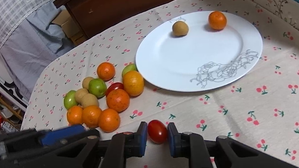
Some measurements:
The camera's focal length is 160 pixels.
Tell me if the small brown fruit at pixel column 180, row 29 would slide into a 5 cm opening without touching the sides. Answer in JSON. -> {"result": true}
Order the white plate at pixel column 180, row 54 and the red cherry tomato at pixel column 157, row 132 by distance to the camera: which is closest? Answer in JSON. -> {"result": "red cherry tomato"}
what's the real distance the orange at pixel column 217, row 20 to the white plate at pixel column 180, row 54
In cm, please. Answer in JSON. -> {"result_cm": 8.9}
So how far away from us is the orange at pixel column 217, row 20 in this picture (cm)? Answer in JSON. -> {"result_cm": 24.5}
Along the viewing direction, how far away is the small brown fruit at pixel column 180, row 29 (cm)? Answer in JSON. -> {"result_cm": 27.0}
